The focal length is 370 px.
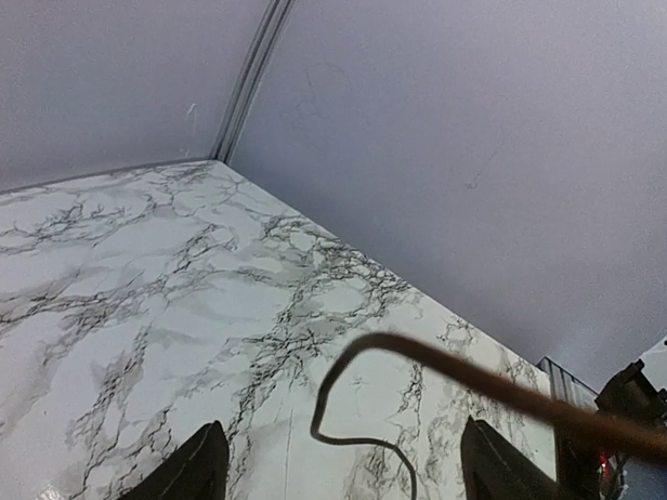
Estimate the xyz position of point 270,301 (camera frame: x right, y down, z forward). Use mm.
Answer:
(-68, 55, 387)

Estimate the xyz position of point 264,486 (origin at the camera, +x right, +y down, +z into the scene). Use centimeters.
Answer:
(-4.8, 16.1, 21.1)

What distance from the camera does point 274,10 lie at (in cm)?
56.7

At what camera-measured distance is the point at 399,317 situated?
464mm

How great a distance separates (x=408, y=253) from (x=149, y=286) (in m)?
0.415

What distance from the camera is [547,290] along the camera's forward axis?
0.520 meters

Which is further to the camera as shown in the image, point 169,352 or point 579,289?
point 579,289

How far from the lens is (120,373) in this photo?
23.3cm

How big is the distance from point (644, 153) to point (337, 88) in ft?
1.683

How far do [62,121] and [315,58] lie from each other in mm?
425

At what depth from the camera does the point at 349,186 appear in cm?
62.2

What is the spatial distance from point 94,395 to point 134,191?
0.318m

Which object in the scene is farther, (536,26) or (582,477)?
(536,26)

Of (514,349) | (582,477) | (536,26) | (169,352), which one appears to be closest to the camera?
(169,352)

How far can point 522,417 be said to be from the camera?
381mm

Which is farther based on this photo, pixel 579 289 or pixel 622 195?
pixel 579 289

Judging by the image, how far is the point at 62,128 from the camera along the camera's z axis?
373 millimetres

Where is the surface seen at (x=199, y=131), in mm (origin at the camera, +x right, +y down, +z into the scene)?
(-247, -219, 622)

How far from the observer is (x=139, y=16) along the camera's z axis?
1.225ft

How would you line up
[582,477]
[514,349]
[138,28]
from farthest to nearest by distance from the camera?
[514,349]
[138,28]
[582,477]

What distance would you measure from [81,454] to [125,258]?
0.706 ft

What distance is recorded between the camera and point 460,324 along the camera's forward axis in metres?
0.517

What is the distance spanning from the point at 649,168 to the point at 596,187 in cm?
9.9
